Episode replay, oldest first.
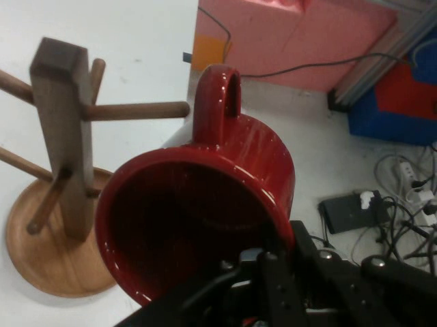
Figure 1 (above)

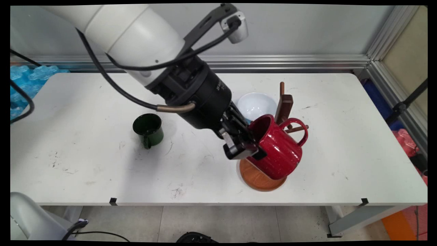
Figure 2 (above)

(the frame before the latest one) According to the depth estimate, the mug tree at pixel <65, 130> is 26.6 centimeters from the camera.
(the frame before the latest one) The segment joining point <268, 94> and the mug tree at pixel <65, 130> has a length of 119.5 centimeters.
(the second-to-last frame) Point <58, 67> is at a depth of 22.0 centimeters.
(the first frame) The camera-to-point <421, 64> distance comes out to 114.8 centimeters.
